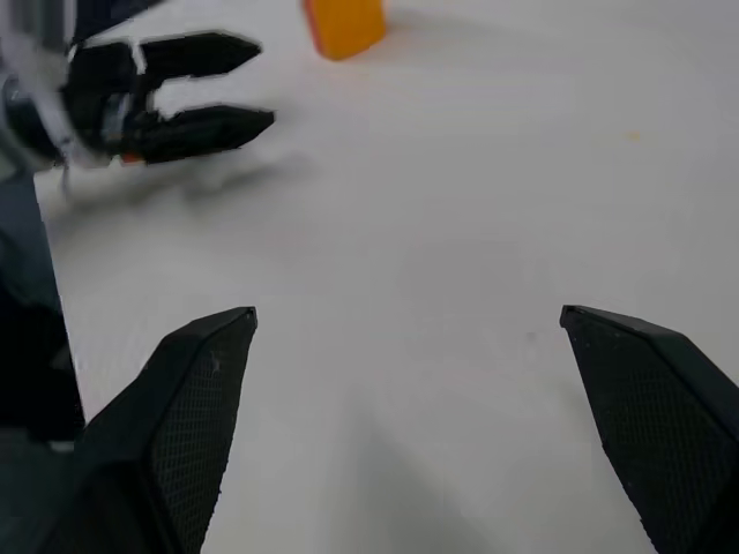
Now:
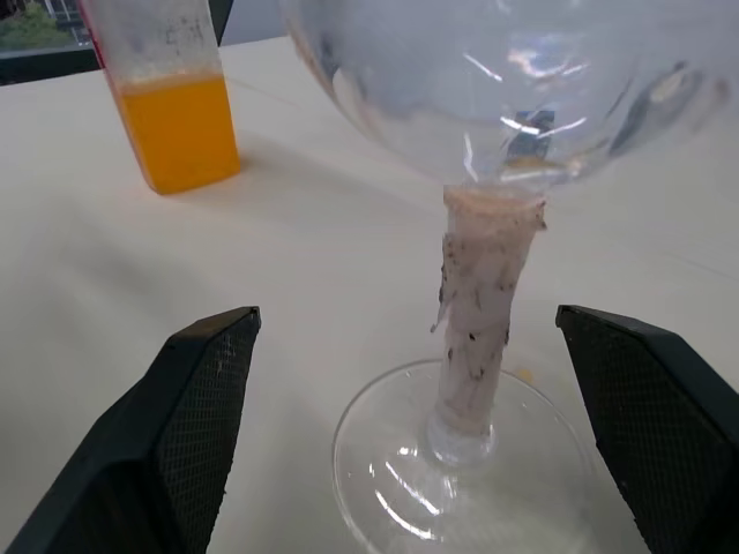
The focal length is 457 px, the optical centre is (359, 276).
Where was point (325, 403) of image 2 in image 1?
[491, 168]
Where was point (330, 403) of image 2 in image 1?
[495, 167]
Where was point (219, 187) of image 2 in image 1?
[372, 45]
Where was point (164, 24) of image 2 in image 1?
out of view
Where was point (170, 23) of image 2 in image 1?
out of view
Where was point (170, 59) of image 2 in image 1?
out of view
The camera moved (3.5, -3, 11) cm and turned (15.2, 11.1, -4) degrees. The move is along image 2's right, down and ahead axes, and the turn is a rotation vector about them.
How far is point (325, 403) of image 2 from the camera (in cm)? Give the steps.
Same point in image 1: (491, 168)
Lens distortion: small
Corrected for the turn = (491, 168) rotated by (-15.2, -11.1, 4) degrees = (399, 299)
Disparity in y = 299 − 403 = -104 px
Pixels from centre = 299 − 276 = 23 px
Depth = (focal length × move down − pixels from centre × move ahead) ÷ disparity = (457 × (-3) − 23 × 11) ÷ (-104) = (-1371 − 253) ÷ (-104) = -1624 ÷ (-104) = 15.6 cm
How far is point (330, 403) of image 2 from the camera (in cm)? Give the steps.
Same point in image 1: (495, 167)
Lens distortion: small
Corrected for the turn = (495, 167) rotated by (-15.2, -11.1, 4) degrees = (403, 298)
Disparity in y = 298 − 403 = -105 px
Pixels from centre = 298 − 276 = 22 px
Depth = (focal length × move down − pixels from centre × move ahead) ÷ disparity = (457 × (-3) − 22 × 11) ÷ (-105) = (-1371 − 242) ÷ (-105) = -1613 ÷ (-105) = 15.4 cm
